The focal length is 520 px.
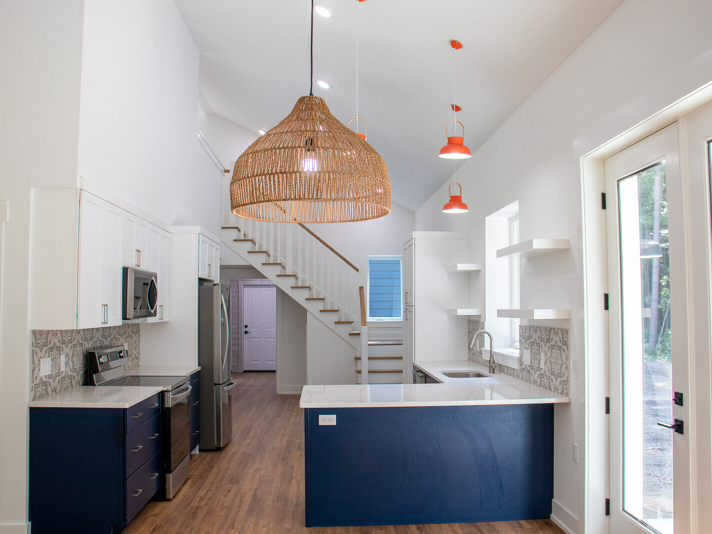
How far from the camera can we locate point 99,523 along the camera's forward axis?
3151 millimetres

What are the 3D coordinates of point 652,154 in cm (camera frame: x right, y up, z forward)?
(151, 57, 260)

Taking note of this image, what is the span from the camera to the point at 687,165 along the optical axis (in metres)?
2.32

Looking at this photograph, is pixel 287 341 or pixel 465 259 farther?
pixel 287 341

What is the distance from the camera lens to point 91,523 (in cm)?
315

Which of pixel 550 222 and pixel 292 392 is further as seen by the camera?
pixel 292 392

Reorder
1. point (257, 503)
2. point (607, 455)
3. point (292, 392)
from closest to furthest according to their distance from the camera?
point (607, 455), point (257, 503), point (292, 392)

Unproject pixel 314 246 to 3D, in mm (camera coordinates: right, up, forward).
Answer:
(-626, 314, 7784)

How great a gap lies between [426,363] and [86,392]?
3.16 m

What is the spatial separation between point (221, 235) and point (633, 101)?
6.01 metres

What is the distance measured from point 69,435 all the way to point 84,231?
1.25 m

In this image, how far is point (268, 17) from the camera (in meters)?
4.72

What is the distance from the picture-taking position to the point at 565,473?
330 centimetres

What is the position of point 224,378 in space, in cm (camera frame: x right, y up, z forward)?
(-136, -115, 536)

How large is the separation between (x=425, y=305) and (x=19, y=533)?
12.9 ft

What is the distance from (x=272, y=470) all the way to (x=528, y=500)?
7.27 ft

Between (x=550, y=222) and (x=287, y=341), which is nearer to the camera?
(x=550, y=222)

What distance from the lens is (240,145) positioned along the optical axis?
9.22 metres

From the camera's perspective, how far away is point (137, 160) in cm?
426

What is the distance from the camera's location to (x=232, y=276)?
8963 millimetres

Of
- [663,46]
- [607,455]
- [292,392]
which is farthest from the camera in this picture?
[292,392]

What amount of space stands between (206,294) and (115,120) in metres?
1.93

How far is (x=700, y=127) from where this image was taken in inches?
88.4
